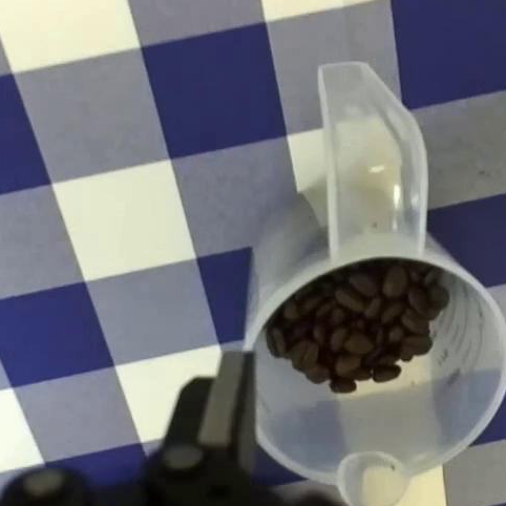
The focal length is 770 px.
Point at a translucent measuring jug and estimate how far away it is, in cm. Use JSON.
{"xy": [356, 440], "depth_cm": 27.5}
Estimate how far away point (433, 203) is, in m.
0.31
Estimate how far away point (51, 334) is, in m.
0.32
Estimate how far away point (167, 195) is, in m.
0.29
